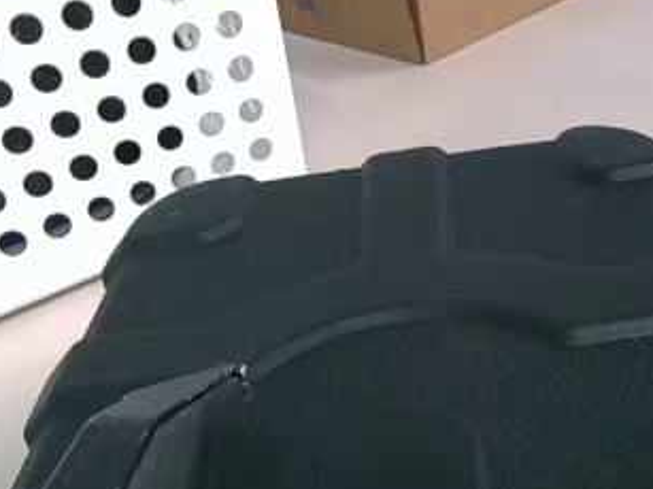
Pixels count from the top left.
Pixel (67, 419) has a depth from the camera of 12.8 centimeters.
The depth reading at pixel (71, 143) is 27.3 centimeters.
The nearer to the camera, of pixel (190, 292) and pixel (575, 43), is pixel (190, 292).
